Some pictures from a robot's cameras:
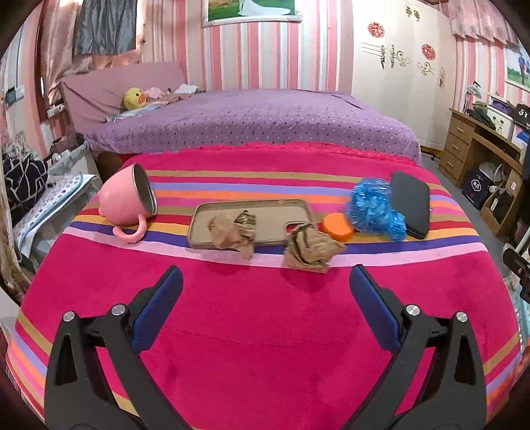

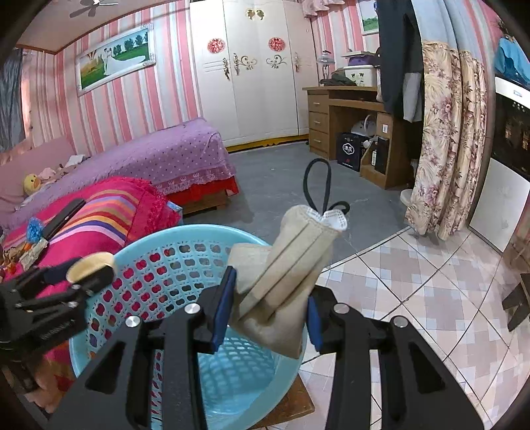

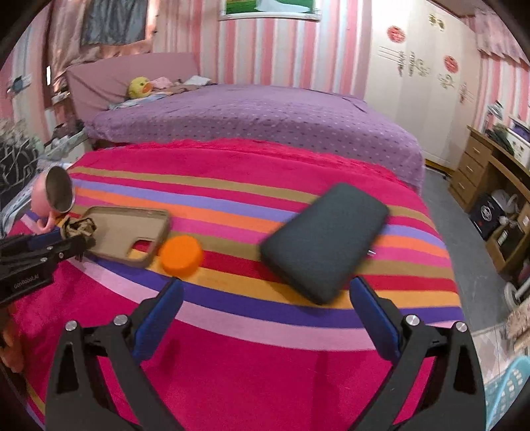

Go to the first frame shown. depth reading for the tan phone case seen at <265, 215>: 0.255m
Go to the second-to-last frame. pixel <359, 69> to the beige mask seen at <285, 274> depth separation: 1.255m
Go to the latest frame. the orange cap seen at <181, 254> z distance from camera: 0.164m
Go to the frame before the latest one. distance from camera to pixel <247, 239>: 0.223m
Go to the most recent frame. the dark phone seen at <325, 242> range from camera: 0.174m
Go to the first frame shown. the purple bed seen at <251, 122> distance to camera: 0.877m
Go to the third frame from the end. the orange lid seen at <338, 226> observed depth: 0.226m
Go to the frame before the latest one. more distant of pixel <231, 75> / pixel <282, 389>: pixel <231, 75>
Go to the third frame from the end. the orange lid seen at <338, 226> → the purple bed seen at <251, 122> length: 0.788m
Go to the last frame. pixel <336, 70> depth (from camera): 1.970m
